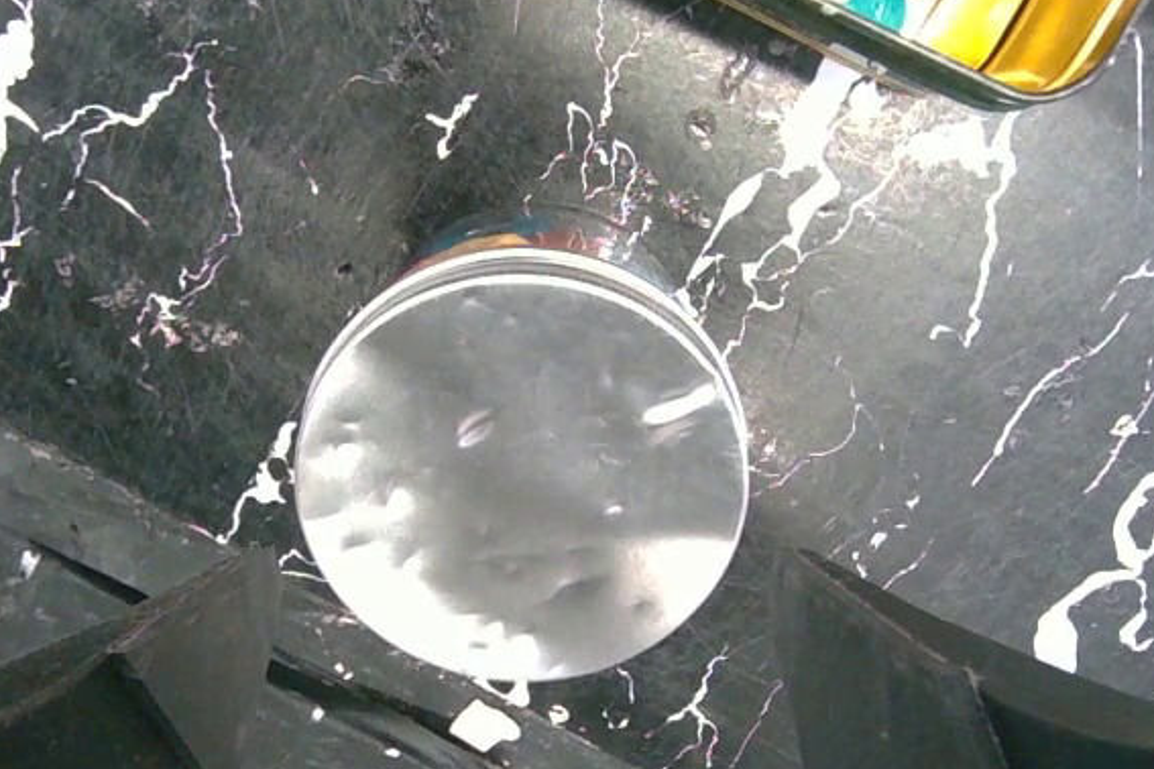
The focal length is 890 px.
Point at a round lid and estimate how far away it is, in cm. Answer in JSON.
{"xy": [524, 454], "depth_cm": 15.9}
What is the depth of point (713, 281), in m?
0.21
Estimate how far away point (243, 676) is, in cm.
13.5
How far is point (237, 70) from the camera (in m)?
0.20
